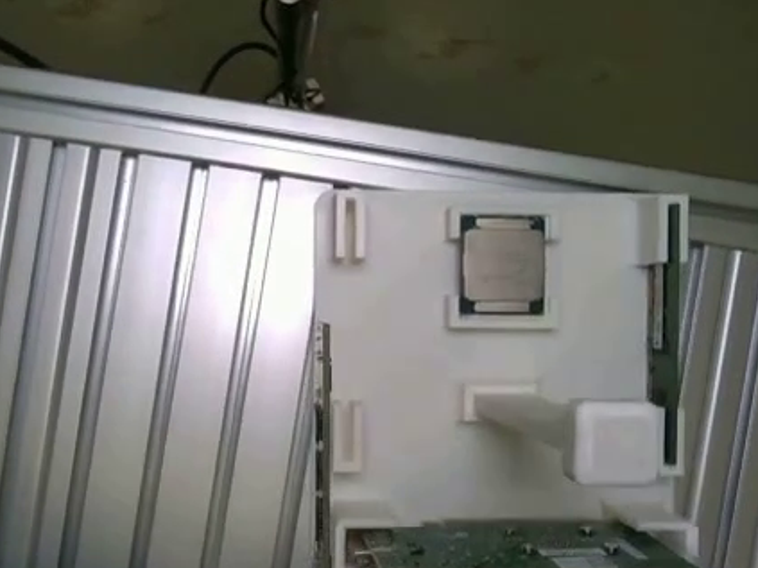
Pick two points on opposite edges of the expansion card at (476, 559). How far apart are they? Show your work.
Real size ≈ 15.2 cm
Edge pixels: (357, 559), (685, 559)
Size in the image = 685 - 357 = 328 px
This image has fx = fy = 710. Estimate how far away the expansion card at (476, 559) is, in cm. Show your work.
Depth = focal length · real size / size in the image = 710 · 15.2 / 328 = 32.9 cm
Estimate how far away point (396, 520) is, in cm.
37.5
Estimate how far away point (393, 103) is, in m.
1.244
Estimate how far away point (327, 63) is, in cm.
124.7
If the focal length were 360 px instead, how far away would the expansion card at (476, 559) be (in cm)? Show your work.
Depth = focal length · real size / size in the image = 360 · 15.2 / 328 = 16.7 cm
